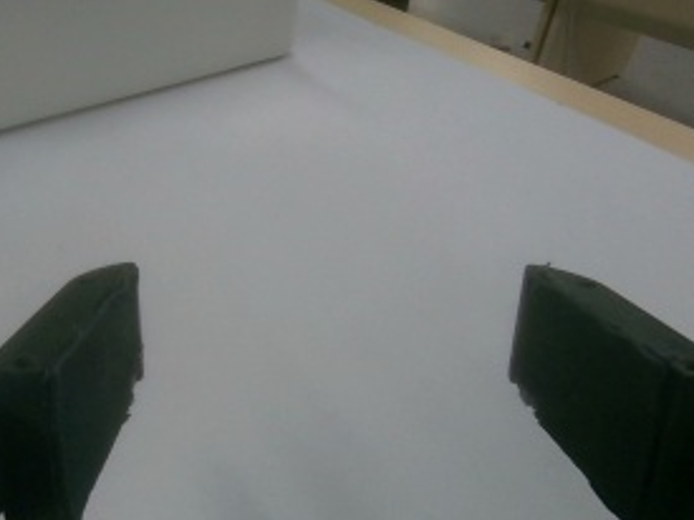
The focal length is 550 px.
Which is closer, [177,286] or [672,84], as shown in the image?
[177,286]

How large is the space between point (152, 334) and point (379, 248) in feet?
0.395

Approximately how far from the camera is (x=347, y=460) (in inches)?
7.77

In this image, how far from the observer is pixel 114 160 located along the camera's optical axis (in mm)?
319

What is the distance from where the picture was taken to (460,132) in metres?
0.383

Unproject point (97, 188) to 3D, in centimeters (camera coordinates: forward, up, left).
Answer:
(29.8, 4.1, 14.3)

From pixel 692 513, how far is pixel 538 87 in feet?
1.568

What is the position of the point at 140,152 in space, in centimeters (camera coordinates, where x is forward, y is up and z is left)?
(32.8, 6.7, 12.9)

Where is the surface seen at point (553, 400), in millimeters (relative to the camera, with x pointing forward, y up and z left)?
(92, -22, -32)

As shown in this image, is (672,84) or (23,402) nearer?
(23,402)

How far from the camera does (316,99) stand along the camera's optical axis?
0.400 meters

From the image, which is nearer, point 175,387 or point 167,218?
point 175,387

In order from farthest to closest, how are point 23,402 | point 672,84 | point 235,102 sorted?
point 672,84, point 235,102, point 23,402

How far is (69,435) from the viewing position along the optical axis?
63 millimetres

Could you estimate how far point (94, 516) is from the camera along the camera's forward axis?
170mm

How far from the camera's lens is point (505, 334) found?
9.84 inches

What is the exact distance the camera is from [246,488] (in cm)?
18.4

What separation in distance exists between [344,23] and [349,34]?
2.7 cm

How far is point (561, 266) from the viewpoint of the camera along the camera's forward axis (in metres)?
0.289

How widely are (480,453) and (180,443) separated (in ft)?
0.357

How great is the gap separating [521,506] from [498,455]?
1.9 cm

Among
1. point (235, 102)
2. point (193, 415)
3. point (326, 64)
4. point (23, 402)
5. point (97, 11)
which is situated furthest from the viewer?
point (326, 64)

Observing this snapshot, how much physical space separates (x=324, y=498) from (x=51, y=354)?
0.144 metres
